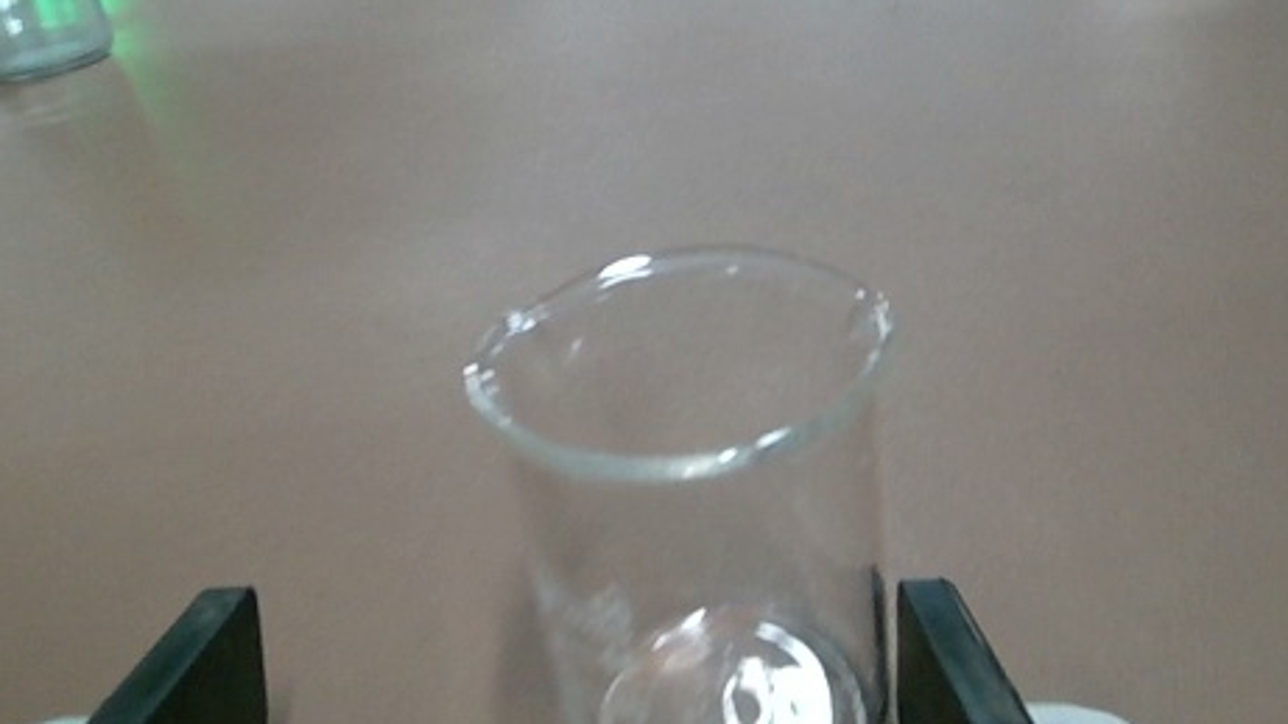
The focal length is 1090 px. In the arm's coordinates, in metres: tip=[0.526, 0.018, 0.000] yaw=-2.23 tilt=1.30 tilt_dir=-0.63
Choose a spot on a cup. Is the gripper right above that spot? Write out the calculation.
Cup: at (683, 401)
Spot straight below the gripper: (586, 616)
Error right in the picture ≈ 0.016 m
Error up in the picture ≈ 0.046 m
Picture right, in the arm's axes = (cos(yaw), sin(yaw)) = (cos(-2.23), sin(-2.23)) = (-0.612, -0.790)
Picture up, in the arm's axes = (-sin(yaw), cos(yaw)) = (0.790, -0.612)
Move = error right × picture right + error up × picture up = 0.016 × (-0.612, -0.790) + 0.046 × (0.790, -0.612) = (0.027, -0.041) m
Target = tip + move = (0.526, 0.018) + (0.027, -0.041) = (0.553, -0.023) m
Distance to move = √(0.027² + (-0.041)²) = 0.049 m
Lined up (within 0.02 m)? 0.049 ≥ 0.02, so no
